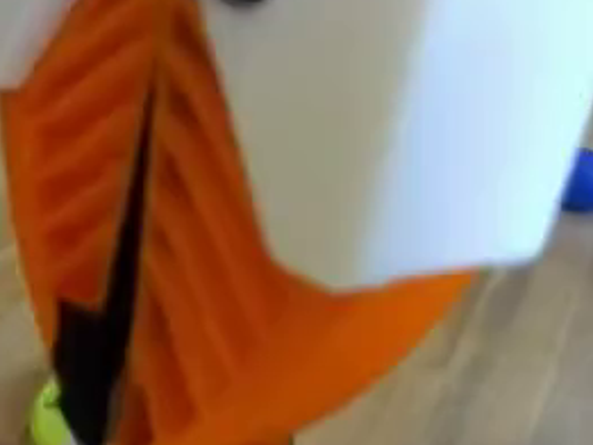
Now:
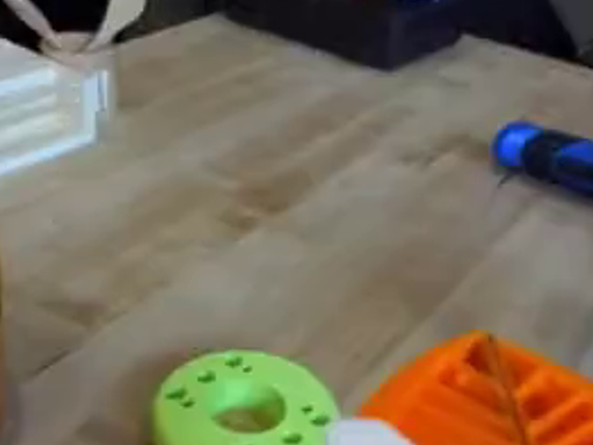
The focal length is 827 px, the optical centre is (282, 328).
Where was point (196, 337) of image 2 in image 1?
hidden
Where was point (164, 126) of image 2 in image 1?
hidden
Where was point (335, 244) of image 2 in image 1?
hidden
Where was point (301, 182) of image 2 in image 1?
hidden
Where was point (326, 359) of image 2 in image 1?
hidden
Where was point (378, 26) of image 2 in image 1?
hidden
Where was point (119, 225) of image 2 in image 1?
out of view
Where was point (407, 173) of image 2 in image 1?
hidden
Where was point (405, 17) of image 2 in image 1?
out of view
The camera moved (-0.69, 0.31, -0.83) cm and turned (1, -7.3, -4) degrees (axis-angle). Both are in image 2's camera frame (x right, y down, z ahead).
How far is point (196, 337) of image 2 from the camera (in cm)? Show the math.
In image 1: hidden, so can't triangulate
Estimated depth: about 47.1 cm
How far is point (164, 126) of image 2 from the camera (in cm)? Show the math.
In image 1: hidden, so can't triangulate
Estimated depth: about 71.1 cm
